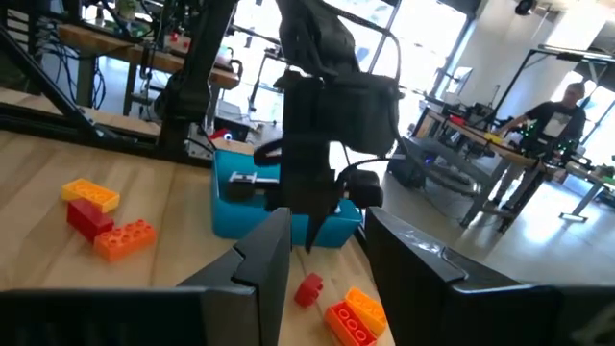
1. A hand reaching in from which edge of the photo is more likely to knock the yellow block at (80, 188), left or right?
left
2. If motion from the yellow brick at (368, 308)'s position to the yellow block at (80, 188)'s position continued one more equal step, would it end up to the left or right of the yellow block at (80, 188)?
left
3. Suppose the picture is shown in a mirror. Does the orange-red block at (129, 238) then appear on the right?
yes
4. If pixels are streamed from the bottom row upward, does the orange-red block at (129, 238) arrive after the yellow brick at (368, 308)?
yes
